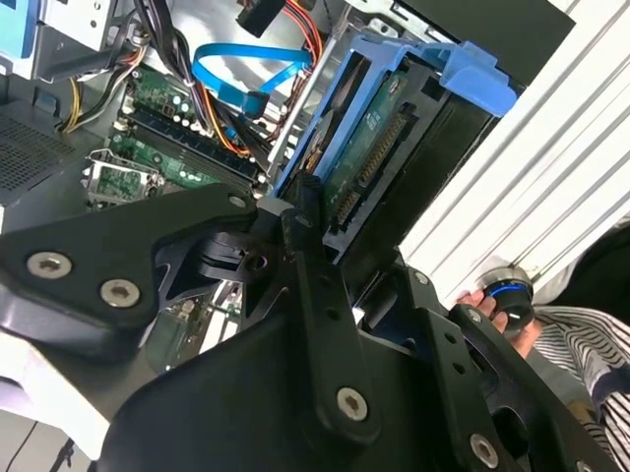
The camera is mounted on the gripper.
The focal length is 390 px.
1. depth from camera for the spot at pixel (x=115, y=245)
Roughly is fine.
7 centimetres.
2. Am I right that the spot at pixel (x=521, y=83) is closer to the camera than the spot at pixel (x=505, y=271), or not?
Yep.
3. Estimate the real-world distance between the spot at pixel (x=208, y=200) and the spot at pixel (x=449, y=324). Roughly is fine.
7 centimetres.
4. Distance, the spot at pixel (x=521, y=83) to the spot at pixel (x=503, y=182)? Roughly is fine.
24 centimetres.
